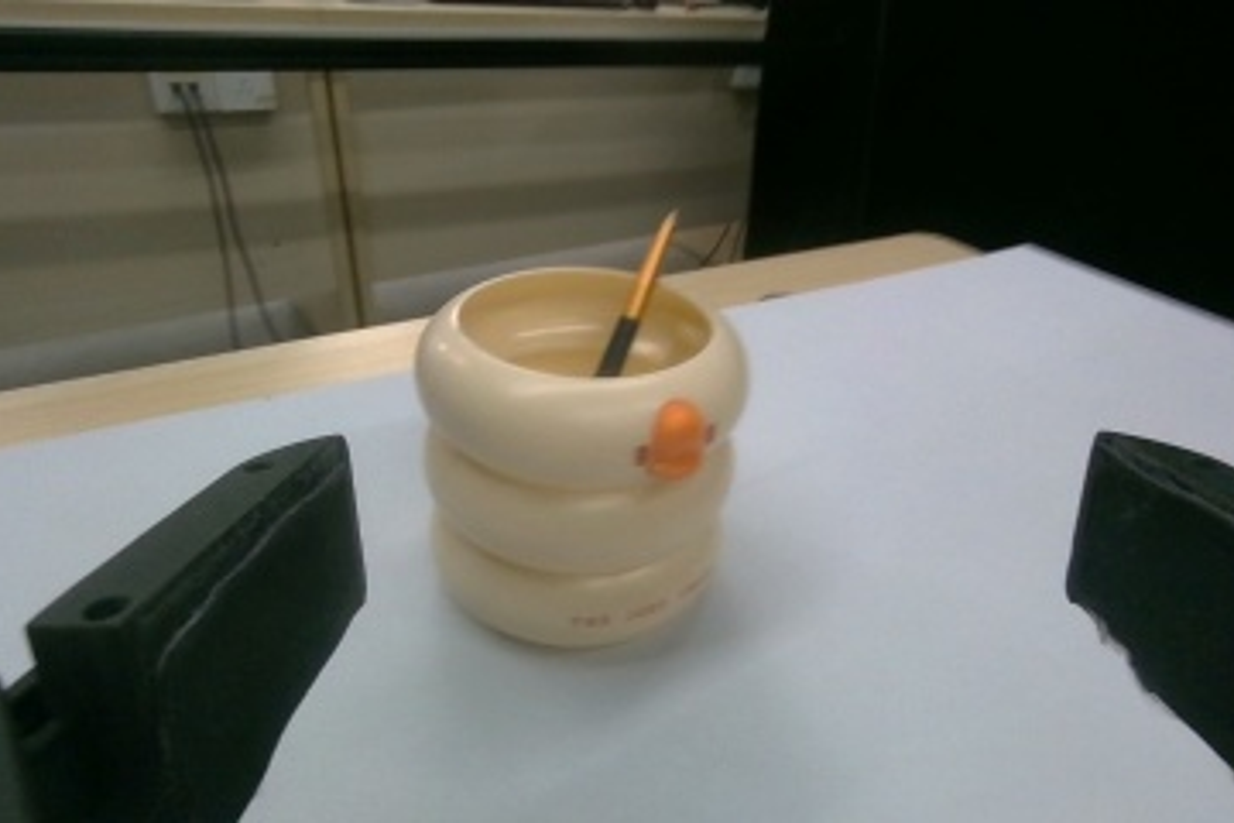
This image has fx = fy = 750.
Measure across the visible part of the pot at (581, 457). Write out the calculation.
Physical size ~ 12.6 cm
Opposite edges: (571, 267), (609, 642)
Size in pixels = sqrt((609 - 571)**2 + (642 - 267)**2) = 377 px
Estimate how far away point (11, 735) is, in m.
0.049
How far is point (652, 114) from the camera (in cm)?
168.3
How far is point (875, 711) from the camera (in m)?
0.232
